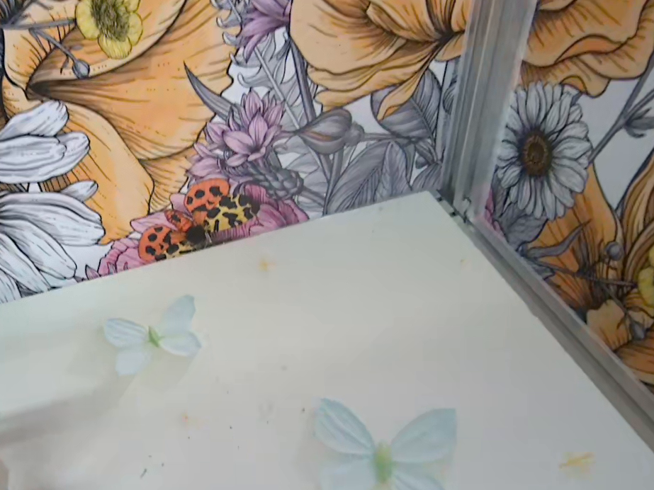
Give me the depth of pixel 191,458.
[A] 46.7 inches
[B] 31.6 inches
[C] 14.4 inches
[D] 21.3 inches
[C]
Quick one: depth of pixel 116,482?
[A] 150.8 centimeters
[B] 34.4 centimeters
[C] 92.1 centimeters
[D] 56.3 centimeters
[B]
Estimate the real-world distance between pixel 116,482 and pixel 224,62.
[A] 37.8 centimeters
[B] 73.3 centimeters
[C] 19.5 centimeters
[A]
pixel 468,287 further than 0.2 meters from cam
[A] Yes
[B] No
[A]
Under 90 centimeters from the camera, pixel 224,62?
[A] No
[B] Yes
[B]
